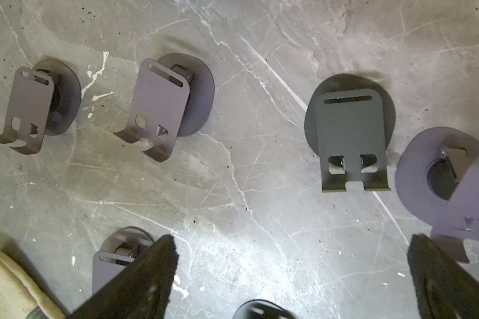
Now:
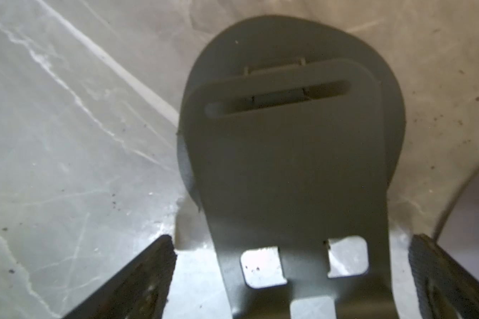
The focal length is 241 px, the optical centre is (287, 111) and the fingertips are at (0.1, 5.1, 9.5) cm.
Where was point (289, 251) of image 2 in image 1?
[347, 159]
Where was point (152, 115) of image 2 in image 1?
[297, 106]
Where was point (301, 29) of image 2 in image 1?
[356, 79]
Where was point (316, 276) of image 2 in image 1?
[357, 171]
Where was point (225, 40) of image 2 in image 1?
[328, 81]
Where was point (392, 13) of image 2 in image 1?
[390, 76]
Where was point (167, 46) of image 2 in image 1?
[307, 82]
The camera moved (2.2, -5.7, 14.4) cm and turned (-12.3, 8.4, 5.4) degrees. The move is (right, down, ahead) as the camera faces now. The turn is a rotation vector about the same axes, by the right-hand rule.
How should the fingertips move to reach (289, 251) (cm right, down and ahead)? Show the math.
Same point in image 1: (347, 159)
Lens distortion: small
Without the rotation = (347, 159) rotated by (12.3, -8.4, -5.4) degrees = (311, 102)
Parallax in y = 102 - 251 = -149 px
Pixels from centre = 102 - 111 = -9 px
Depth = (focal length * move down - pixels from centre * move ahead) / parallax = (241 * (-5.7) - (-9) * 14.4) / (-149) = (-1373.7 - (-129.6)) / (-149) = -1244.1 / (-149) = 8.3 cm
Right of the camera ≈ 0.1 cm
Down from the camera ≈ 4.5 cm
From the fingertips = (right, down, depth) - fingertips = (0.1, 4.5, 8.3) - (0.1, 5.1, 9.5) = (0.0, -0.6, -1.2) cm
Between the fingers? maybe
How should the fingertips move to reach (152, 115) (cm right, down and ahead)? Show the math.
Same point in image 1: (297, 106)
Lens distortion: small
Without the rotation = (297, 106) rotated by (12.3, -8.4, -5.4) degrees = (258, 54)
Parallax in x = 258 - 152 = 106 px
Pixels from centre = 258 - 287 = -29 px
Depth = (focal length * move right - pixels from centre * move ahead) / parallax = (241 * 2.2 - (-29) * 14.4) / 106 = (530.2 - (-417.6)) / 106 = 947.8 / 106 = 8.9 cm
Right of the camera = (x - centre x) * depth / focal length = (152 - 287) * 8.9 / 241 = -5.0 cm
Down from the camera = (y - centre y) * depth / focal length = (115 - 111) * 8.9 / 241 = 0.1 cm
From the fingertips = (right, down, depth) - fingertips = (-5.0, 0.1, 8.9) - (0.1, 5.1, 9.5) = (-5.1, -5.0, -0.6) cm
Between the fingers? no
